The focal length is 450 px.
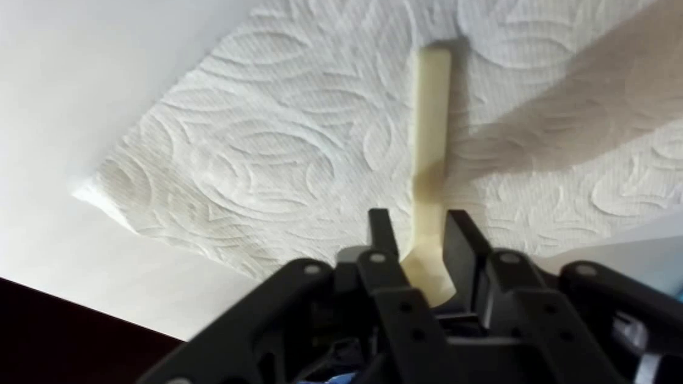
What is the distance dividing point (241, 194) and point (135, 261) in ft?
0.254

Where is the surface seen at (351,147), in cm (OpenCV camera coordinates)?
(0.3, -1.5, 15.3)

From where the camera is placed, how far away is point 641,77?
0.135 m

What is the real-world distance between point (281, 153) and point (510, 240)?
11.4 cm

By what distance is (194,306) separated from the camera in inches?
9.89

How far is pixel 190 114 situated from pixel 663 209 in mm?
190

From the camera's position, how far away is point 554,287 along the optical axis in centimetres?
12.2

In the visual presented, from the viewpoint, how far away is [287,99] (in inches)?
5.36

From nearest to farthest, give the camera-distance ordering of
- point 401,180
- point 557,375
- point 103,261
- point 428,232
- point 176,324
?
1. point 557,375
2. point 401,180
3. point 428,232
4. point 103,261
5. point 176,324

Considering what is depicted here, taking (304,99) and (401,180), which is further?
(401,180)

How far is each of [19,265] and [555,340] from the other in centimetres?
23.1

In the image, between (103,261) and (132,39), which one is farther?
(103,261)

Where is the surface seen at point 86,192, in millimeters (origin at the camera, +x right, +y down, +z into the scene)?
(-96, 0, 168)

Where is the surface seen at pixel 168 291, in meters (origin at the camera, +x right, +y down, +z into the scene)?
(-0.092, 0.053, 0.237)

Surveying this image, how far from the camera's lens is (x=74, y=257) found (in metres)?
0.207

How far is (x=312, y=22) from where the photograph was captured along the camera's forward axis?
0.383ft

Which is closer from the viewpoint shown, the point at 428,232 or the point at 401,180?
the point at 401,180

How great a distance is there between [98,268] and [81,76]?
12.1cm

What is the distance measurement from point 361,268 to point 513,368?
0.048m

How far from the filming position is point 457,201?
0.179 metres

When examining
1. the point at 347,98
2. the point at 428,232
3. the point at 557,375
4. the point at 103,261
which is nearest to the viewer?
the point at 557,375

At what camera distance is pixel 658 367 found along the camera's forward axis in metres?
0.102

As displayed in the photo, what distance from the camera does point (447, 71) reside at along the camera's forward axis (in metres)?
0.129
